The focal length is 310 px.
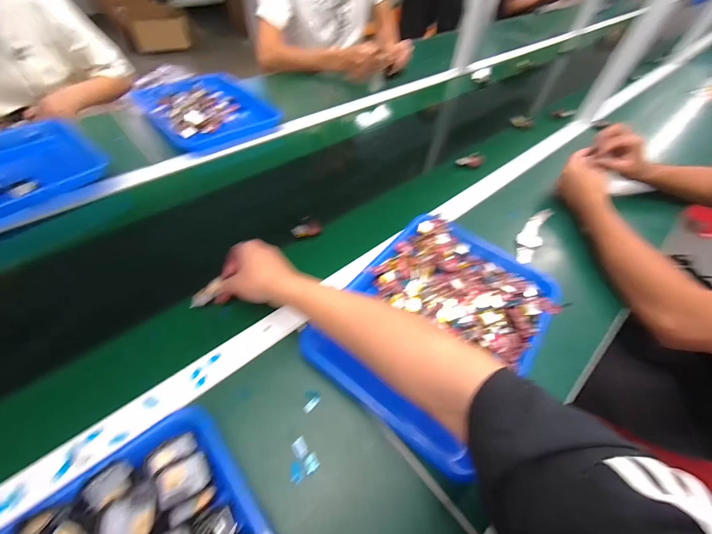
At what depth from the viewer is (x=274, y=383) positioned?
14.66 inches

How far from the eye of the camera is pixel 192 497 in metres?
0.29

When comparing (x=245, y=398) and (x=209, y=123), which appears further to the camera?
(x=209, y=123)

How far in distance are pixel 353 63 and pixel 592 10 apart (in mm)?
1286

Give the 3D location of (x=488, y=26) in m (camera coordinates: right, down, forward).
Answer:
(0.814, -1.475, 1.886)

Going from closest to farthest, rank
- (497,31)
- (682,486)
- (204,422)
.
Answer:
(682,486) < (204,422) < (497,31)

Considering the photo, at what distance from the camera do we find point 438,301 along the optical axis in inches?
17.33

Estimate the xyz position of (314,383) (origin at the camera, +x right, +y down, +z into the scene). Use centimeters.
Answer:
(-5.2, 14.5, 37.9)

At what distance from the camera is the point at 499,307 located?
1.460 ft

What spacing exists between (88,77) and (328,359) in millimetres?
1052

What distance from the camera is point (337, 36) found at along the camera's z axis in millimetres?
1025

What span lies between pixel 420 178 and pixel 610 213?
353 millimetres

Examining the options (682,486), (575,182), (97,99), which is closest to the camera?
(682,486)

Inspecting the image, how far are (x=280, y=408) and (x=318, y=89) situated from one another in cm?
95.6

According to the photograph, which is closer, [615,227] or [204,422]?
[204,422]

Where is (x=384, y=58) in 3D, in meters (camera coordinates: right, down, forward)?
(0.085, -0.637, 0.937)

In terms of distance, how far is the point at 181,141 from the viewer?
0.66m

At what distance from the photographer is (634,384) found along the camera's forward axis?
0.66 meters

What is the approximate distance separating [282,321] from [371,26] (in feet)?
3.74

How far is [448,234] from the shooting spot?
0.51m

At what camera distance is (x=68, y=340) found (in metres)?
0.88

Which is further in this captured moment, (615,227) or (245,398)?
(615,227)

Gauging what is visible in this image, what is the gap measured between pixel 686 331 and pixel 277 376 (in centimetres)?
54.2
